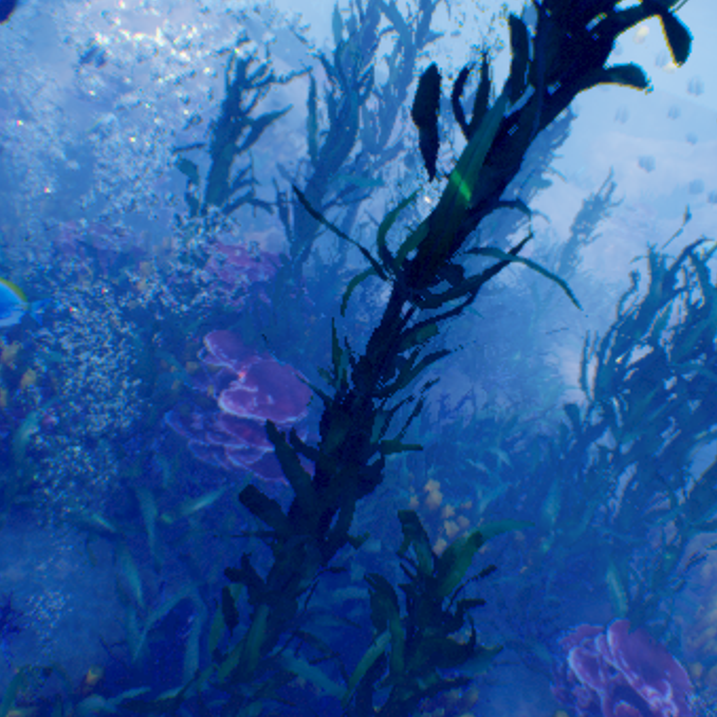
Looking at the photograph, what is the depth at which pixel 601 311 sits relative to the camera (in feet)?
52.6

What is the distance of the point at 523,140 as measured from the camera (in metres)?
2.78

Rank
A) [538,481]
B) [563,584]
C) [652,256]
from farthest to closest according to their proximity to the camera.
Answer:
[538,481] → [563,584] → [652,256]

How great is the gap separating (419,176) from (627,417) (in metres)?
4.14

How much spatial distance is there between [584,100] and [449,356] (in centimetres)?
2994

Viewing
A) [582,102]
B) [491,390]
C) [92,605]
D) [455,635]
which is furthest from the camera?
[582,102]

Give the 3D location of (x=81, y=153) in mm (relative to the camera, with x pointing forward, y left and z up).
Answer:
(13251, 5271, 3999)

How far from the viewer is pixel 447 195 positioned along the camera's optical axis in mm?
2624

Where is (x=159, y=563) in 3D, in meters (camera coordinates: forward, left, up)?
(5.98, 1.64, -1.70)

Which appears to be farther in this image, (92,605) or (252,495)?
(92,605)

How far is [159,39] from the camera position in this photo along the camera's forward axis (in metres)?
15.8

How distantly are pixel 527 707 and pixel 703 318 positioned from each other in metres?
4.12

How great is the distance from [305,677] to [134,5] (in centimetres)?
1580

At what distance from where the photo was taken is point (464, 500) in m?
7.92

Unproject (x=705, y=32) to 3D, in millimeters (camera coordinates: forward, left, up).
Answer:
(52580, -28998, 27174)

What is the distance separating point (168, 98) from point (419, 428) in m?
10.7

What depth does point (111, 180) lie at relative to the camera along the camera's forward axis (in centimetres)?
1355

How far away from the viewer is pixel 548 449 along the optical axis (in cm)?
804

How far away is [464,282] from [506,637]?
5.17m

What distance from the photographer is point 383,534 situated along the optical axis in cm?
755

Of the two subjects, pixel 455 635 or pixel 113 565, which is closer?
pixel 113 565

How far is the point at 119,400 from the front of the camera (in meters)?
7.19

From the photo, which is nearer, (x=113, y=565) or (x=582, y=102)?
(x=113, y=565)
